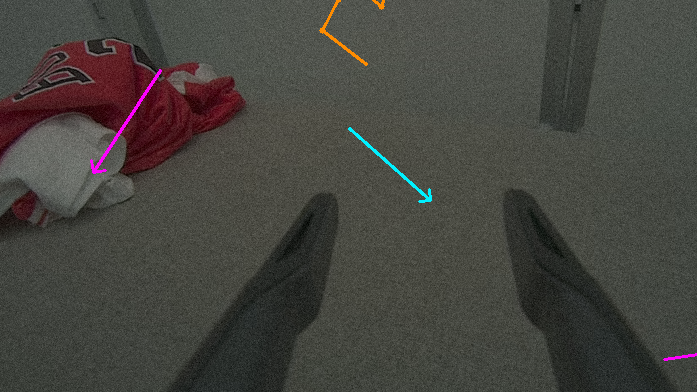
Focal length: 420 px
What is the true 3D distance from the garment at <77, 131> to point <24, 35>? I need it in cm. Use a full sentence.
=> In the real scene, the garment at <77, 131> and point <24, 35> are separated by 70 cm, point to point.
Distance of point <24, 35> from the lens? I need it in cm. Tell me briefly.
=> Looking through the camera, point <24, 35> is about 90 cm away.
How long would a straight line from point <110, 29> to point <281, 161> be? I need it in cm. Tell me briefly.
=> Between point <110, 29> and point <281, 161>, the distance is 88 cm.
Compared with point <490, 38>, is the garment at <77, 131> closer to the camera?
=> yes
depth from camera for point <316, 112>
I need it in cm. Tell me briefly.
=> Point <316, 112> sits 52 cm from the camera.
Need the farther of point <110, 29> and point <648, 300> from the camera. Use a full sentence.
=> Of point <110, 29> and point <648, 300>, the one sitting further away is point <110, 29>.
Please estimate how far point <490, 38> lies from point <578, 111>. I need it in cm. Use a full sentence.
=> Taking depth into account, point <490, 38> and point <578, 111> are 19 cm apart.
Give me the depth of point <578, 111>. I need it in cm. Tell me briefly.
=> Point <578, 111> is at a depth of 63 cm.
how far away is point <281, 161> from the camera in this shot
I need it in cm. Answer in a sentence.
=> The distance from the camera to point <281, 161> comes out to 40 cm.
